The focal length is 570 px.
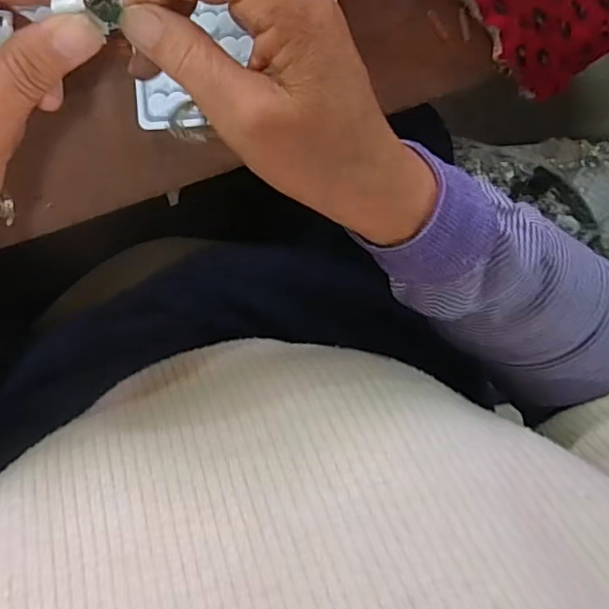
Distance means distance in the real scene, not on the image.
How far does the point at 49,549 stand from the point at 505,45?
1.239ft

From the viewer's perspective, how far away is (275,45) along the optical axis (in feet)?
0.590

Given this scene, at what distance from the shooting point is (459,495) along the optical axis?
247 mm

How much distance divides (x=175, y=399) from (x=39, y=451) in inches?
2.52

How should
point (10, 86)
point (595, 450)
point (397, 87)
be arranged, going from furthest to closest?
point (397, 87) > point (595, 450) > point (10, 86)

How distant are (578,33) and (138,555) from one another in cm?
39.9

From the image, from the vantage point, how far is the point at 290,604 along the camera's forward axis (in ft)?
0.729

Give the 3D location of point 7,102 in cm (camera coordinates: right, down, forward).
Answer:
(-10.5, -7.1, 17.5)

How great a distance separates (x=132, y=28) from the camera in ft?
0.612

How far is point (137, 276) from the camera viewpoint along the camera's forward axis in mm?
381

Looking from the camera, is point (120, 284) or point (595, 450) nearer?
point (595, 450)

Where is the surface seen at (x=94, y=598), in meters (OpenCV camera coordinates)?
(-0.076, 0.097, 0.218)

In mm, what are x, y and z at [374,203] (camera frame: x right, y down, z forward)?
(25, -42, 220)

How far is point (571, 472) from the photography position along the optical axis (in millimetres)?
262

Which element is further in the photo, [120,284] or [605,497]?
[120,284]

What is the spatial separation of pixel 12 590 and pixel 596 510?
212 millimetres

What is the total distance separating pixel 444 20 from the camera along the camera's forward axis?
0.361 m

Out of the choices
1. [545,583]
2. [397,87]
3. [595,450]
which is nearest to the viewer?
[545,583]

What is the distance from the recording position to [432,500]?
244 mm

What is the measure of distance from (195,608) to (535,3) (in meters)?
0.389

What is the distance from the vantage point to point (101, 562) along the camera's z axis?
22.5cm

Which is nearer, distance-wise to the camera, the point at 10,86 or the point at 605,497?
the point at 10,86

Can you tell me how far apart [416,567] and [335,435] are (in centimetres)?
5.4
